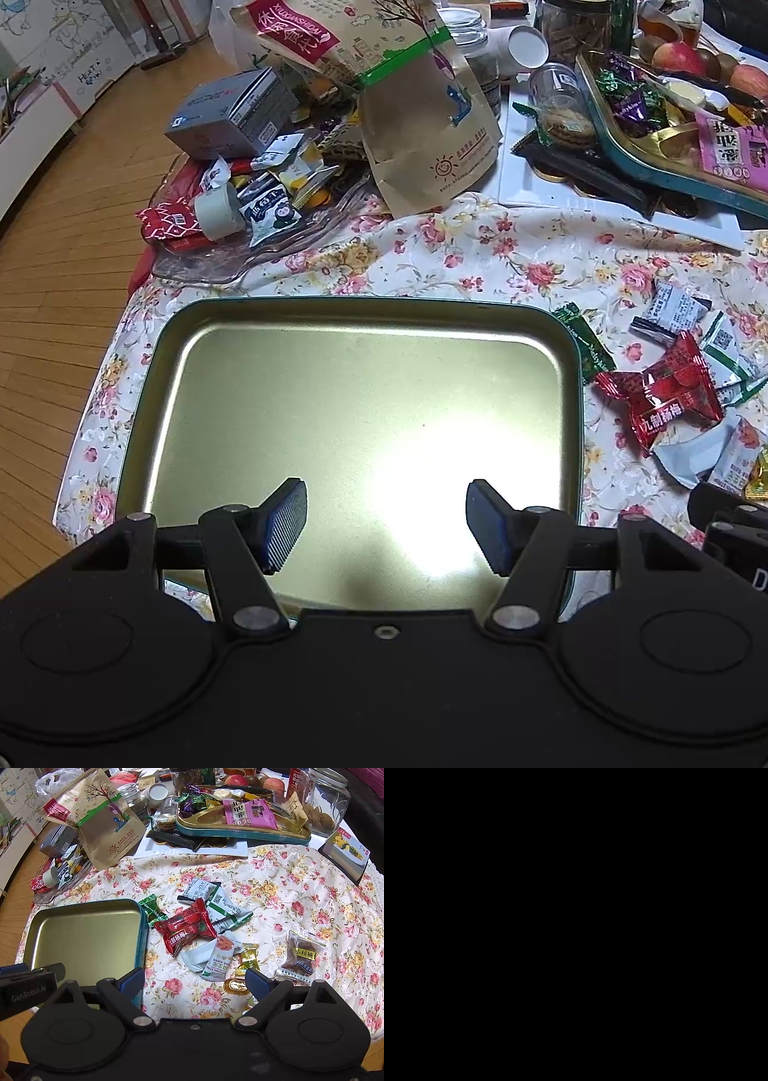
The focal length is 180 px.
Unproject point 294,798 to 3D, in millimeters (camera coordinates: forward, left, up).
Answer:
(317, -247, 321)

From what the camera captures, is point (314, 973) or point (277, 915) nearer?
point (314, 973)

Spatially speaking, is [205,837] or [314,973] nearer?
[314,973]

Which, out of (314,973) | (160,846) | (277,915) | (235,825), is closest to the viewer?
(314,973)

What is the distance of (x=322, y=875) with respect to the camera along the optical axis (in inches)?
10.84

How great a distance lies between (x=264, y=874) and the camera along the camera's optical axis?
0.966 ft

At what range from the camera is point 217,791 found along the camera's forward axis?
31.2 cm

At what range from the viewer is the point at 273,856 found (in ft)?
0.99

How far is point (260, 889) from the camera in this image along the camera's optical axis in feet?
0.94

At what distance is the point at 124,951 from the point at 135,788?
0.37 metres

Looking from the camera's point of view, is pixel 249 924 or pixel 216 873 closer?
pixel 249 924

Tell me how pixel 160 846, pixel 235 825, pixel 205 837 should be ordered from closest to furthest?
pixel 235 825 < pixel 205 837 < pixel 160 846

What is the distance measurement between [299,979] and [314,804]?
0.40 metres

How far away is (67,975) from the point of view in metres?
0.26

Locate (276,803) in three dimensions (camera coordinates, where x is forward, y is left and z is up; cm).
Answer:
(31.0, -18.5, 28.1)

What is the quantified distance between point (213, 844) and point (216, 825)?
4.5cm

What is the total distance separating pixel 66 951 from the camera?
0.28 meters

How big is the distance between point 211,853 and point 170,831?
113 millimetres

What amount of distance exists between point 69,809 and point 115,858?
0.16 m

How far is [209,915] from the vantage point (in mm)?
253

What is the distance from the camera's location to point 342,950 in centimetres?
22.6

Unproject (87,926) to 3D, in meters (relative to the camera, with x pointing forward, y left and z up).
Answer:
(0.293, 0.204, 0.001)

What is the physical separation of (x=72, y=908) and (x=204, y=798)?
13.78 inches
